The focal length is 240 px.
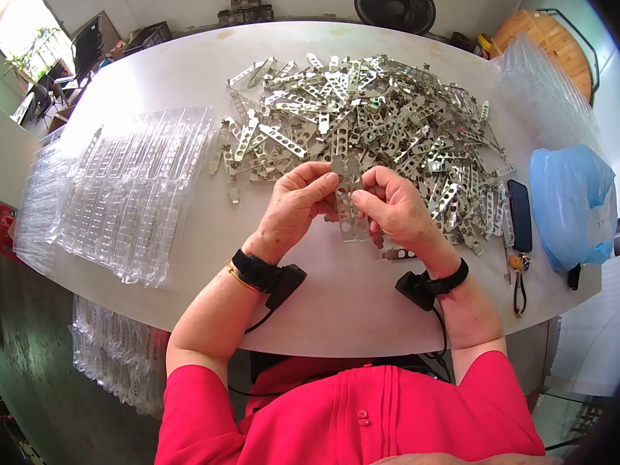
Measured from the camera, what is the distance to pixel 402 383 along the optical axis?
0.785 ft

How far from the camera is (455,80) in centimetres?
48.0

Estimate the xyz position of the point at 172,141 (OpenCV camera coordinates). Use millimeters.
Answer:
(-270, -176, 386)

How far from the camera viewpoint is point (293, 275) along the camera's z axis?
32.9 cm

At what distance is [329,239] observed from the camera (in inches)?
15.11

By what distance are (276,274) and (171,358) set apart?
205 mm

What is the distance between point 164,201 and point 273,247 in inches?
8.81

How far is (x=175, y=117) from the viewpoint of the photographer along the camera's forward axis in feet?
1.32

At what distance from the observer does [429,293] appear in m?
0.32

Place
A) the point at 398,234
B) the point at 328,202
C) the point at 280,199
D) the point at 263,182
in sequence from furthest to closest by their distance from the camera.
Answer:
the point at 263,182 > the point at 328,202 > the point at 280,199 > the point at 398,234

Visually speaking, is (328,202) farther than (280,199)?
Yes

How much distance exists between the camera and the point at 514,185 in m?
0.40

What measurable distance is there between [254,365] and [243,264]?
12.25 inches

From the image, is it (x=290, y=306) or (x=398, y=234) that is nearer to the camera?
(x=398, y=234)

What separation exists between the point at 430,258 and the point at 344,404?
206 mm

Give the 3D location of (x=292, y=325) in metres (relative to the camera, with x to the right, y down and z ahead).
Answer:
(-0.027, 0.149, 0.359)

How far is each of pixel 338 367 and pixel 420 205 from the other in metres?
0.32

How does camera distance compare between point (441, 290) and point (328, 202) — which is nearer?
point (441, 290)

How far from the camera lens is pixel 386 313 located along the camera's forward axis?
1.182 feet

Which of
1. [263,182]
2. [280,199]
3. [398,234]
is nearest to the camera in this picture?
[398,234]

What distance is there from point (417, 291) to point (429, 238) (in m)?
0.11

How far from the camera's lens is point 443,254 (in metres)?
0.27

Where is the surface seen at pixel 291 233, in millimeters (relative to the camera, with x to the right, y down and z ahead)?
(-24, 1, 311)
